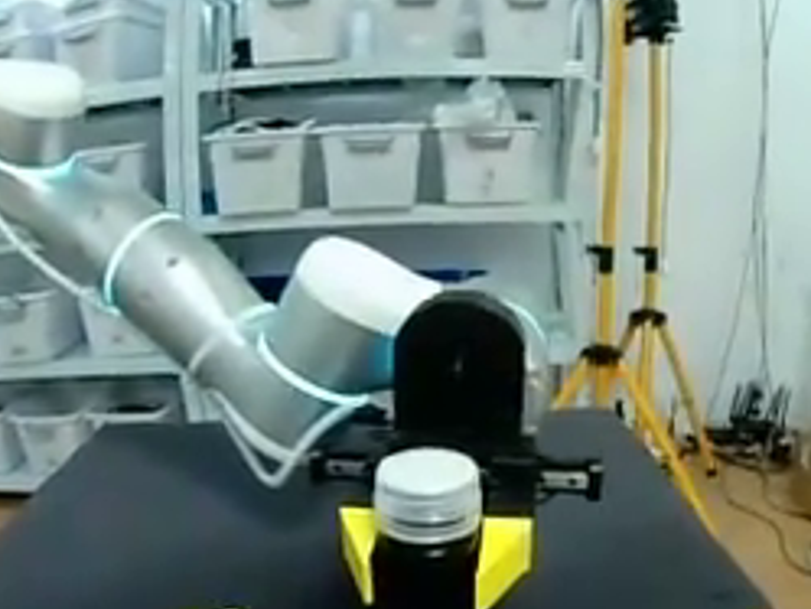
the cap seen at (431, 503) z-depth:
23.9cm.
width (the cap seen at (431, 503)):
3.8cm.
